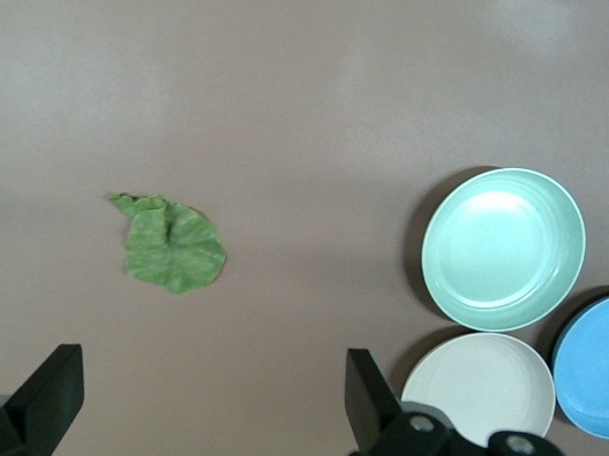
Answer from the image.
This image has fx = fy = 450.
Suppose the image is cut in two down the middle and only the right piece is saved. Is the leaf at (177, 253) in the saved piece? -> No.
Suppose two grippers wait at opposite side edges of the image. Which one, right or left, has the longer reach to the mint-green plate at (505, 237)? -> Left.
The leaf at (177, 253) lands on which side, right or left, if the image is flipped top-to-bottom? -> Left.
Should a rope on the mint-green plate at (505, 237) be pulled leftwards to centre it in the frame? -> Yes.
